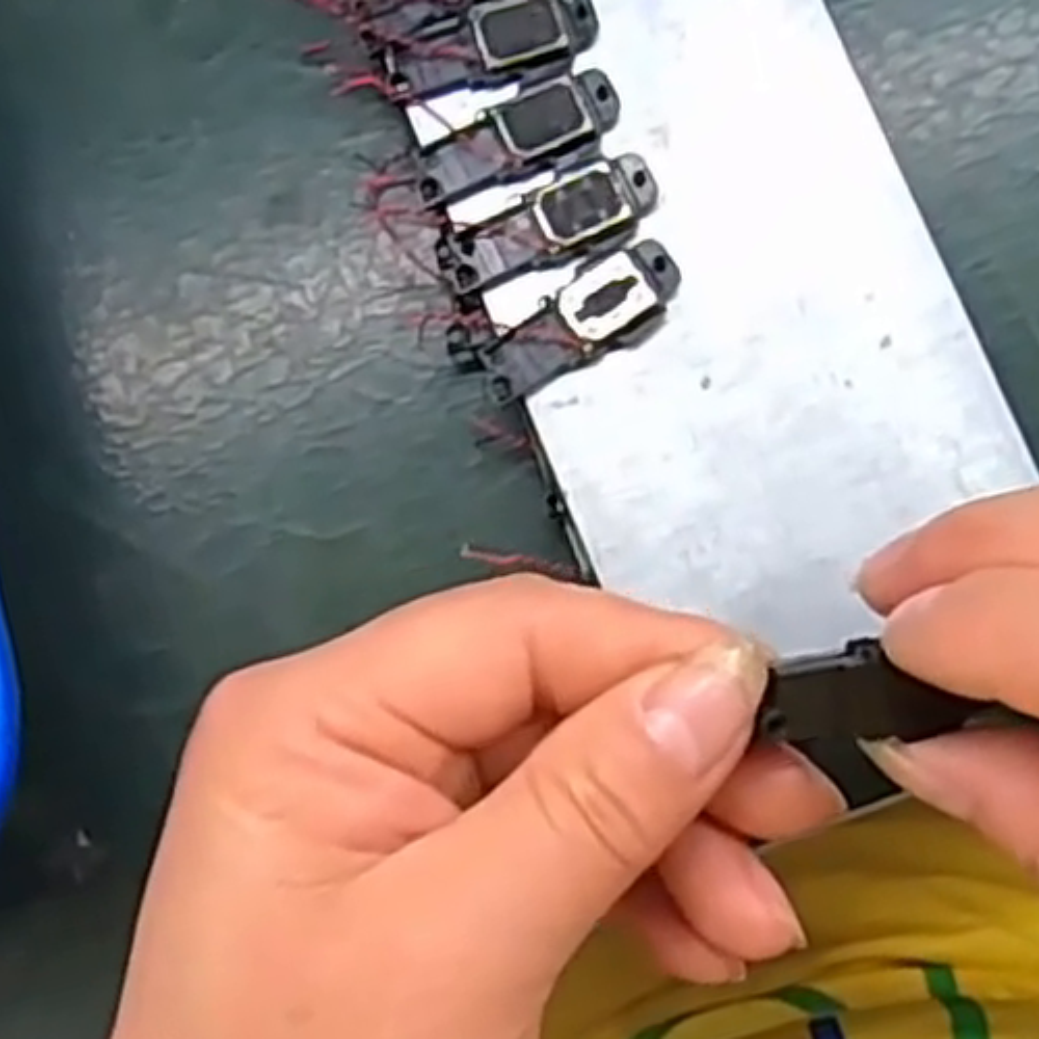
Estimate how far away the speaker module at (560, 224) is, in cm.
25.0
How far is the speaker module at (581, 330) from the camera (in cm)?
24.8
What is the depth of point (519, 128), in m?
0.250
